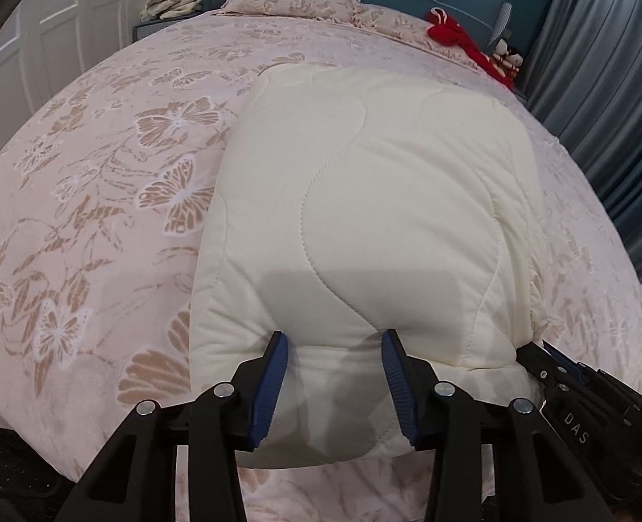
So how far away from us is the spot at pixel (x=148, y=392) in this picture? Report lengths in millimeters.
Roughly 142 mm.
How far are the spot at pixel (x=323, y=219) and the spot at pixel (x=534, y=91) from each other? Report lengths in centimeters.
Roughly 219.1 cm.
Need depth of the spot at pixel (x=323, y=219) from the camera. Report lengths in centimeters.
Roughly 12.0 cm.
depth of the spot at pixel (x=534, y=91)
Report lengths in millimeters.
Roughly 1205 mm.
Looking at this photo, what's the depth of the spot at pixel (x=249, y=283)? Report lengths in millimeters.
Roughly 116 mm.
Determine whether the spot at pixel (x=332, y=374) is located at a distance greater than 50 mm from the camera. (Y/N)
Y.
